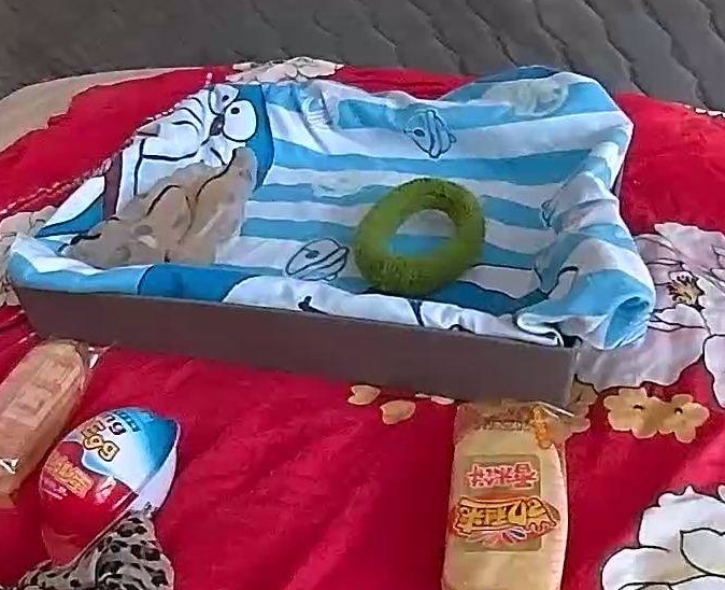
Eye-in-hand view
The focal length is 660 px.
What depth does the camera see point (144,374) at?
approximately 12.4in
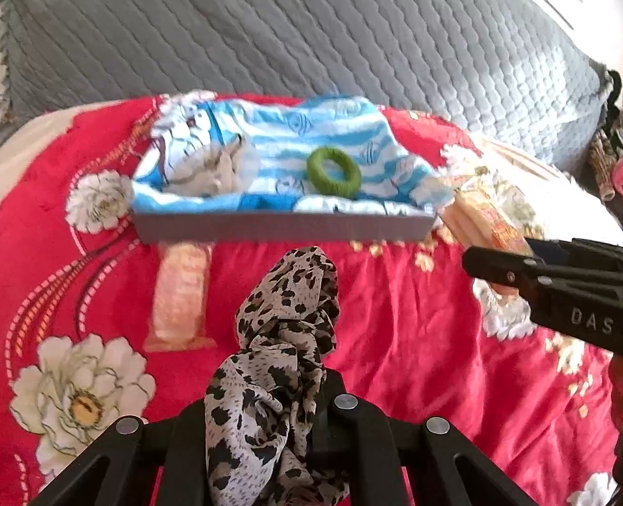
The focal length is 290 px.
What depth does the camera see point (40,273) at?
approximately 7.2in
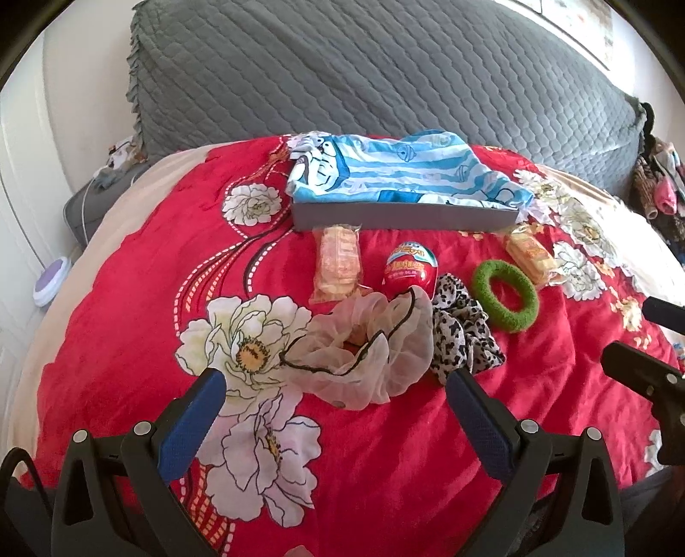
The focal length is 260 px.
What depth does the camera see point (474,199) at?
approximately 13.9in
